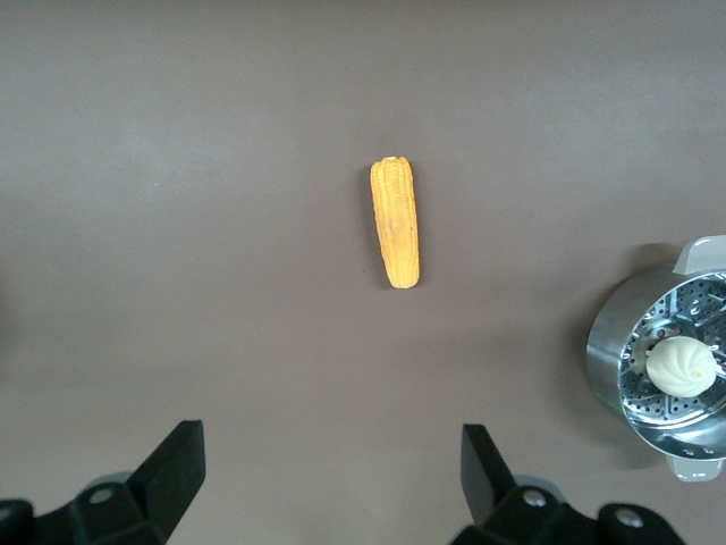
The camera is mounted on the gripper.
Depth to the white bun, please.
~0.550 m.
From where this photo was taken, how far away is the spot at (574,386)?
~0.599 m.
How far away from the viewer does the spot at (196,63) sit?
~0.518 m.
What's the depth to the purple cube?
No purple cube in view.
